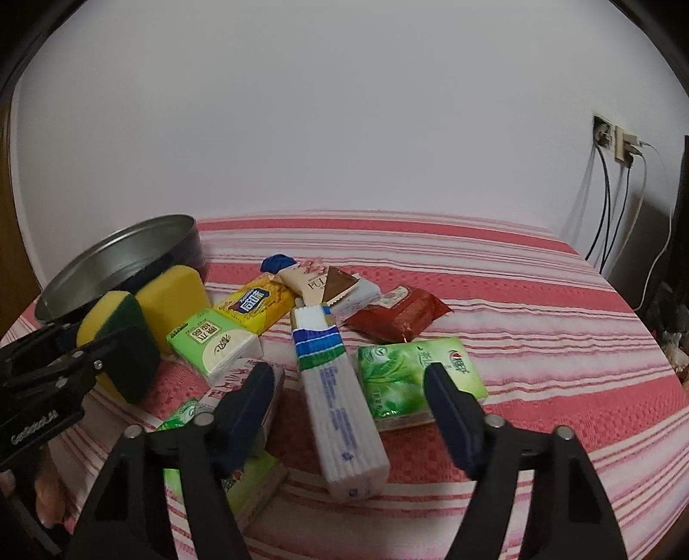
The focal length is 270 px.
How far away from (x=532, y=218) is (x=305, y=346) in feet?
1.608

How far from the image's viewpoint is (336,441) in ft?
0.279

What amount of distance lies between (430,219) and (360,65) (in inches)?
11.09

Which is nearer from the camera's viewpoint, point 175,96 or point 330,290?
point 330,290

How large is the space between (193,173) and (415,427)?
0.542 meters

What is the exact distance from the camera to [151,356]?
0.152 meters

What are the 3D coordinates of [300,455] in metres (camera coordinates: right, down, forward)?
(-0.025, 0.086, 0.121)

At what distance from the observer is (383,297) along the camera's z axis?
208mm

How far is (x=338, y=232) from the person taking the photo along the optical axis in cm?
38.1

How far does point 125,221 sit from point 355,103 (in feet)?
2.031

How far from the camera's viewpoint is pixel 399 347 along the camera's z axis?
15.2 cm

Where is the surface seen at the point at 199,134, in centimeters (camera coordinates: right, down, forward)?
(-27.4, -29.4, 37.3)

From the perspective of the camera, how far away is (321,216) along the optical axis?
1.455 feet

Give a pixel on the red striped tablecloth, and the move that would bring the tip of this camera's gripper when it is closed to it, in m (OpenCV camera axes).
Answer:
(538, 345), offset (0.162, 0.008, 0.054)

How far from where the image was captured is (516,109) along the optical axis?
29.6cm

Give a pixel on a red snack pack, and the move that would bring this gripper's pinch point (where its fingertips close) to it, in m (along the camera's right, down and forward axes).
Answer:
[401, 315], offset (0.036, -0.021, 0.056)

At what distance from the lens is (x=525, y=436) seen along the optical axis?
0.063 meters

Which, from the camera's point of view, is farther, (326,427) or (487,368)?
(487,368)

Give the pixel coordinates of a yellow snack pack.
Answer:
[254,304]

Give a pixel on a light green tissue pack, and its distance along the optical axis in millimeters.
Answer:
(211,345), 161 millimeters

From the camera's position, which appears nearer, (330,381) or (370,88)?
(330,381)
